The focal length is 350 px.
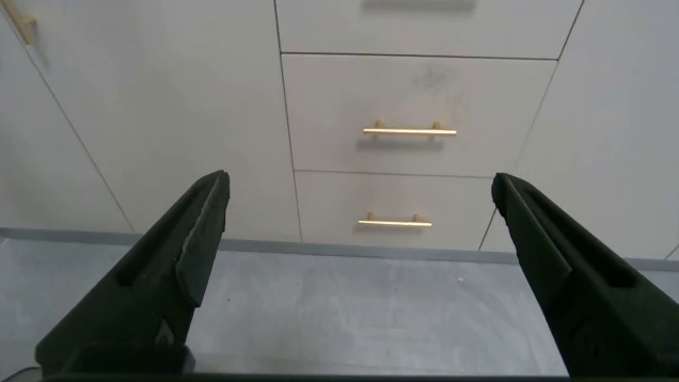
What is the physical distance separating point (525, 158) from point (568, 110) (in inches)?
4.28

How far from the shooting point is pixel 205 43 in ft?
1.727

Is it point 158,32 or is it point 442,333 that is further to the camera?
point 442,333

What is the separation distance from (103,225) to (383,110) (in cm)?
74.4

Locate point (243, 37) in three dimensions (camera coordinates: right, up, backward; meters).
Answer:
(-0.142, 0.228, -0.518)

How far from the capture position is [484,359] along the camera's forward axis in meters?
0.684

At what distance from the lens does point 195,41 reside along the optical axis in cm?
52.4

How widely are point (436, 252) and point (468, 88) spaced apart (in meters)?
0.448

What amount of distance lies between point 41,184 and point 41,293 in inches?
10.13

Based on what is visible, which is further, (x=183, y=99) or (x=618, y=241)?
(x=618, y=241)

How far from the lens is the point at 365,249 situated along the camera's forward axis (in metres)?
0.871

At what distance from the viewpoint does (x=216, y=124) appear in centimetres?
63.1

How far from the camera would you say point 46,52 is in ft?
1.797

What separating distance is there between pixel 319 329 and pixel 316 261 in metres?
0.167

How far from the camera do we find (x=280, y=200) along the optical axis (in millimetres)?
759

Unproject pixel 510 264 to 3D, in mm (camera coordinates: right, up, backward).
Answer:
(419, -179, -855)

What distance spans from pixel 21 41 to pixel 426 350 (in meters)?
0.877

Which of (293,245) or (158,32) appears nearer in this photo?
(158,32)

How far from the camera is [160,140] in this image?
66.3cm

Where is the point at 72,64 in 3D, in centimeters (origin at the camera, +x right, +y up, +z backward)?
(-43.2, 20.4, -56.1)

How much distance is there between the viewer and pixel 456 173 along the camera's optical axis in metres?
0.683
